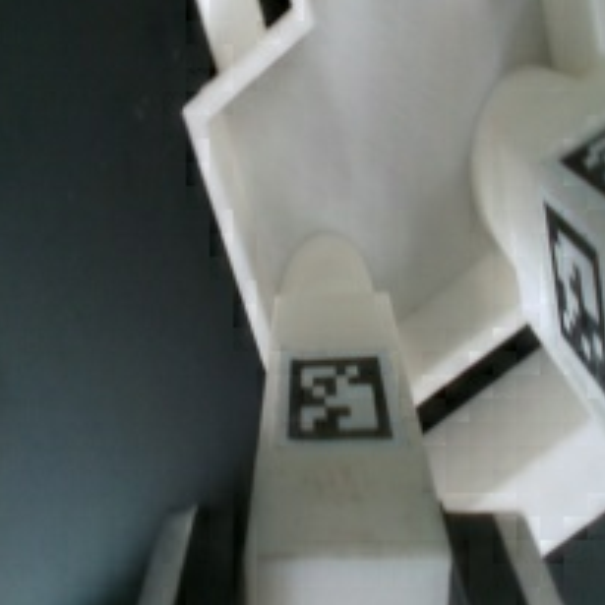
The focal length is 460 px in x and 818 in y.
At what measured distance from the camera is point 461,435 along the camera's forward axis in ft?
0.538

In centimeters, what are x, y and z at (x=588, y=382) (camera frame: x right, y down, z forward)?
(6.1, 0.9, 9.8)

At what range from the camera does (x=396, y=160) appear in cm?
14.7

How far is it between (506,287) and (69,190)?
136 millimetres

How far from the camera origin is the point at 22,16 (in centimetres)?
14.0

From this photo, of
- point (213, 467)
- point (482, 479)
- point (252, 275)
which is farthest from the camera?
point (213, 467)

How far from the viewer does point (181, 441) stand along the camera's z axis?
169mm

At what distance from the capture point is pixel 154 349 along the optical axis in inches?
6.38

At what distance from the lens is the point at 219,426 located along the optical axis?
0.551 ft

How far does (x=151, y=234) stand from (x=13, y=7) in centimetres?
5.4

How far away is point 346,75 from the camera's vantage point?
142 mm

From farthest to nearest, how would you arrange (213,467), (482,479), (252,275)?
(213,467) → (482,479) → (252,275)

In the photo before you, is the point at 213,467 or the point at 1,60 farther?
the point at 213,467

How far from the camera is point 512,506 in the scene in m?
0.143

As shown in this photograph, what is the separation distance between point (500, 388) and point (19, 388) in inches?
6.64

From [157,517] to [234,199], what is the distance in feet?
0.274

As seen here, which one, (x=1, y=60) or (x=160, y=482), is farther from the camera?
(x=160, y=482)

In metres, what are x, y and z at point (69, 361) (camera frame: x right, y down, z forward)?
(-0.080, 0.011, 0.162)

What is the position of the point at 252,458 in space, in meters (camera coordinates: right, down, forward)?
(-0.018, 0.032, 0.171)

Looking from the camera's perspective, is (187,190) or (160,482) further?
(160,482)

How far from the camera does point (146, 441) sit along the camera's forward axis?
0.169 metres

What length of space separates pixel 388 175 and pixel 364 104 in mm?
15

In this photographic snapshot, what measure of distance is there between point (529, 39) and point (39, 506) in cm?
19.0
